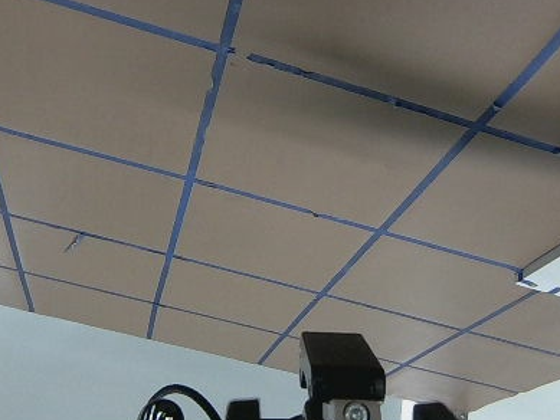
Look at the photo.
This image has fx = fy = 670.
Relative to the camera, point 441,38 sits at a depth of 52 cm.
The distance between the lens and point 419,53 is 54 cm.
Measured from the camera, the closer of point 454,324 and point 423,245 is point 423,245.
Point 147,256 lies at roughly 102 cm from the camera.
